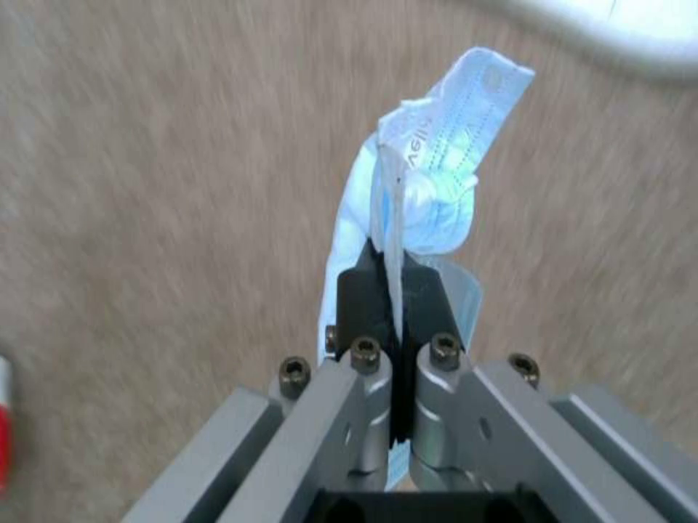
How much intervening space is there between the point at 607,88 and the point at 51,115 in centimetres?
42.9

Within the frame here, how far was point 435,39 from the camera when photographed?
0.278m

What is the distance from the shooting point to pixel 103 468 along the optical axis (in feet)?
0.768

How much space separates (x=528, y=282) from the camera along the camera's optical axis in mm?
249

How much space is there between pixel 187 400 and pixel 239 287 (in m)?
0.067

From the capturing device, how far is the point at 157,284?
0.826ft

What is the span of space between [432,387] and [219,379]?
19.0 centimetres

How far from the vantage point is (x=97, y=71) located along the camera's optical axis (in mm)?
278

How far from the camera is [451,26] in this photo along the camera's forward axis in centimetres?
27.9

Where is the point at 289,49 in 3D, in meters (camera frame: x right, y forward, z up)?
(-0.048, 0.278, 0.125)

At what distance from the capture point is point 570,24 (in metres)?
0.256

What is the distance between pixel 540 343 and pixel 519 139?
0.373 ft

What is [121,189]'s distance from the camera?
263 mm

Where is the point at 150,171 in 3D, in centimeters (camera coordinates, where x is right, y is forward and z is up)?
(-15.0, 26.4, 5.0)

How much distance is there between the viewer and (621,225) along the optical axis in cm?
25.4

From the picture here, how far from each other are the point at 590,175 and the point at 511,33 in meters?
0.101

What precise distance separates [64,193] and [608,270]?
0.401 metres

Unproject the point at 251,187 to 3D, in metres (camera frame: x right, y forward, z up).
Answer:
(-0.073, 0.261, 0.040)
